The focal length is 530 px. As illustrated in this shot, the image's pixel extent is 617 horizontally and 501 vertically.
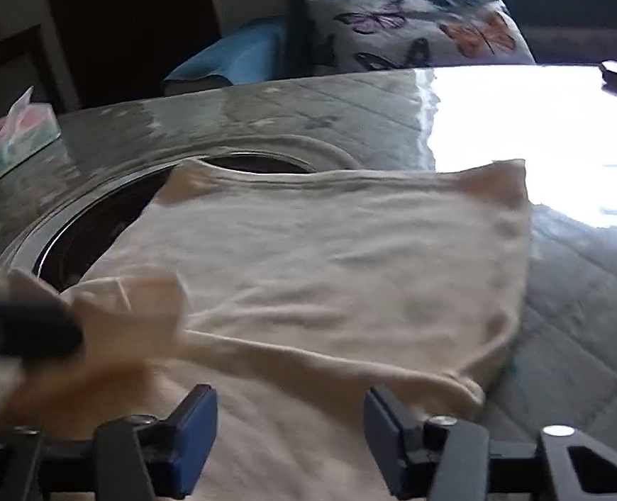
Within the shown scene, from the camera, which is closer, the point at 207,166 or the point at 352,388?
the point at 352,388

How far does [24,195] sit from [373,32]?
1231mm

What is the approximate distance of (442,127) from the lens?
1.489 ft

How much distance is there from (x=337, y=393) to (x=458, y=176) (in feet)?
0.65

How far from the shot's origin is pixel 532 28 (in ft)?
5.24

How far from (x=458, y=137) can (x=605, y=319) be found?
0.24 meters

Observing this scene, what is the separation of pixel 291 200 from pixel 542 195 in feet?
0.59

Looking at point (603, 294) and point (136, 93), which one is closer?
point (603, 294)

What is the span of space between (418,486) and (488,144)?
0.37 meters

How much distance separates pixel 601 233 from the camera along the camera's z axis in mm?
291

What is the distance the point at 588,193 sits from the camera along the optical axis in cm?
32.9

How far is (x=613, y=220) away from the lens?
300mm

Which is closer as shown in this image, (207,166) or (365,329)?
(365,329)

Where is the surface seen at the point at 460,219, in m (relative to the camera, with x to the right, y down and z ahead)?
(0.094, -0.020, 0.316)

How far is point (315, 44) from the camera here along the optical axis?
5.383 ft

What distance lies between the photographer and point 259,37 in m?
1.61

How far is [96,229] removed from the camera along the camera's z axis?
41.6cm

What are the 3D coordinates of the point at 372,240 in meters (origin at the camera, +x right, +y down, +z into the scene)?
(0.038, -0.006, 0.315)

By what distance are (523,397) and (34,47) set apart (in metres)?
2.66

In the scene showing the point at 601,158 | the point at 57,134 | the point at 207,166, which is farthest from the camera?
the point at 57,134

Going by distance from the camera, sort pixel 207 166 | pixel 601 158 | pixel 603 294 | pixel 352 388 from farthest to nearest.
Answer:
1. pixel 207 166
2. pixel 601 158
3. pixel 603 294
4. pixel 352 388

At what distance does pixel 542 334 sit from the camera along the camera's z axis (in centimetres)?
23.6

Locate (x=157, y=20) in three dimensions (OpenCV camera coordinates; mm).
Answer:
(-696, -1078, 2226)
